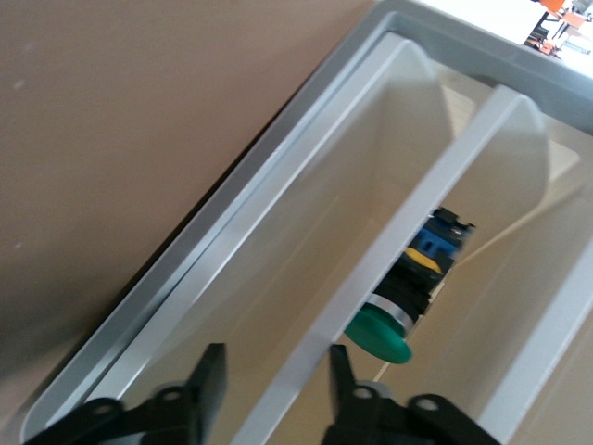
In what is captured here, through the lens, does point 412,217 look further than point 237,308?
No

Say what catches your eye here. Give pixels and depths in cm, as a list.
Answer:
- green-capped button (380, 336): 18.4 cm

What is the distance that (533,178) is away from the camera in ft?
0.721

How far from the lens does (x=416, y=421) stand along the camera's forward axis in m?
0.102

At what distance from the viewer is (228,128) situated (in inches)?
6.10

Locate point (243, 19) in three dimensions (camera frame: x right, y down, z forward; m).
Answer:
(-0.019, -0.072, 0.123)

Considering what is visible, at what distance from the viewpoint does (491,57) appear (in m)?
0.177

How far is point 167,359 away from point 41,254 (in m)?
0.085

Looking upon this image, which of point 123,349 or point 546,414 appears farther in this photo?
point 546,414

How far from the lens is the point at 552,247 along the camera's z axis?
17.7 centimetres

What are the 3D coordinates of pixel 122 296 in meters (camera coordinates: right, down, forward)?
(-0.084, 0.033, 0.169)

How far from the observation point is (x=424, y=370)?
0.241 meters

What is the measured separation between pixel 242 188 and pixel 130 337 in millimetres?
86

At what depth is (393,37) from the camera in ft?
0.618

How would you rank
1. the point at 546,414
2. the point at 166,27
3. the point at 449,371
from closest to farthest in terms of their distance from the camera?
1. the point at 166,27
2. the point at 449,371
3. the point at 546,414

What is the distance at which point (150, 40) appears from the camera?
0.329ft

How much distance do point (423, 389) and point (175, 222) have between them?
0.581 feet
